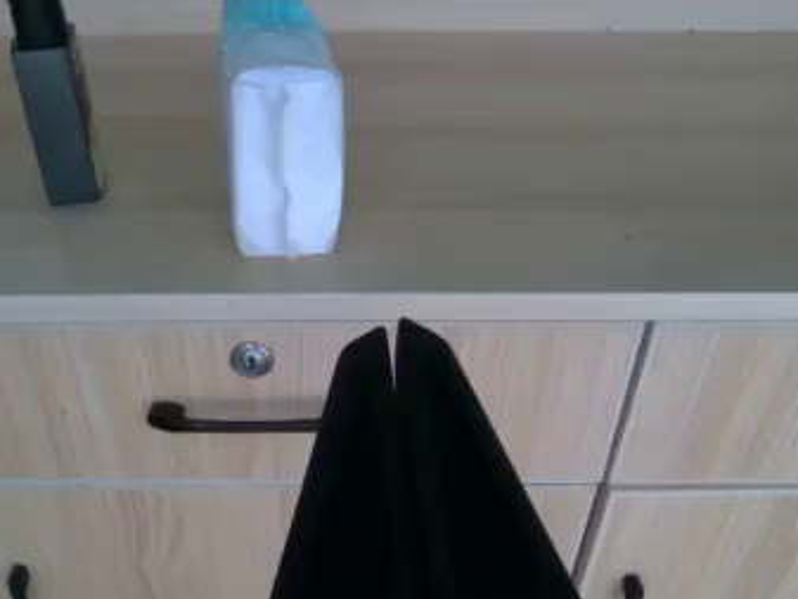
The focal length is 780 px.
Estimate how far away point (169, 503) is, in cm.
48.2
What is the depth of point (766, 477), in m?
0.477
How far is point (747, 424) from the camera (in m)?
0.450
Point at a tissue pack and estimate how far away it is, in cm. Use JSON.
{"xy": [285, 114], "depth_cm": 35.1}
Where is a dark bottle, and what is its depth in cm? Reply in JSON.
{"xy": [43, 50], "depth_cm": 41.2}
